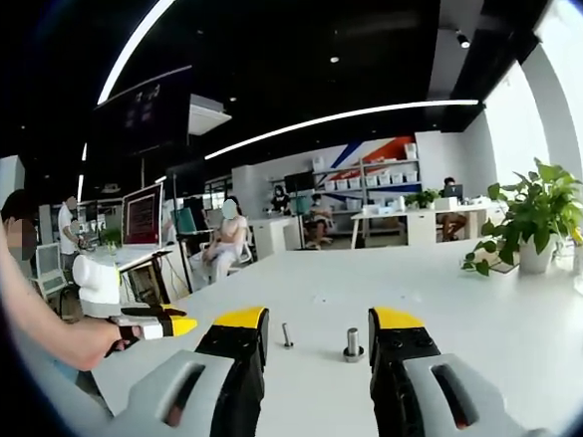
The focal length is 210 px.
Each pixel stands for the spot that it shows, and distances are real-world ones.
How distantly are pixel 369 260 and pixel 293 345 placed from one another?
1.933 ft

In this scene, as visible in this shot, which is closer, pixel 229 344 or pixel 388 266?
pixel 229 344

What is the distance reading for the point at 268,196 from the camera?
210.12 inches

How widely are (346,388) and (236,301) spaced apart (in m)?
0.46

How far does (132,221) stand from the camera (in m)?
0.70

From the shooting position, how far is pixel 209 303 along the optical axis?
60.7cm

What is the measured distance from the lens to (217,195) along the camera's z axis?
17.311 feet

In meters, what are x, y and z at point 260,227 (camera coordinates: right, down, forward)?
(-0.537, 0.155, 3.630)

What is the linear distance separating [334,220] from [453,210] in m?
2.84

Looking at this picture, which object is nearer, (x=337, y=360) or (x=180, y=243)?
(x=337, y=360)

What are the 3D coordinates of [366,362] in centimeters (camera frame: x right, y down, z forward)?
(11.9, 24.5, 27.5)

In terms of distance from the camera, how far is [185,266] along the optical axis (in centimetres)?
178.7

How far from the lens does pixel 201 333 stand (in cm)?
42.2

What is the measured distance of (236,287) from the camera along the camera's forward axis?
0.74m

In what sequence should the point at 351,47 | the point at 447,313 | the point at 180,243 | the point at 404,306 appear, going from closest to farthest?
the point at 447,313 → the point at 404,306 → the point at 180,243 → the point at 351,47

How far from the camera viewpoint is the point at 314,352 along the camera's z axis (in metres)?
0.33

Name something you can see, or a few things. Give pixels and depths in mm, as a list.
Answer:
- threaded stud (352, 343): 289 mm

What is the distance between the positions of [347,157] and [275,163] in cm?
185.4
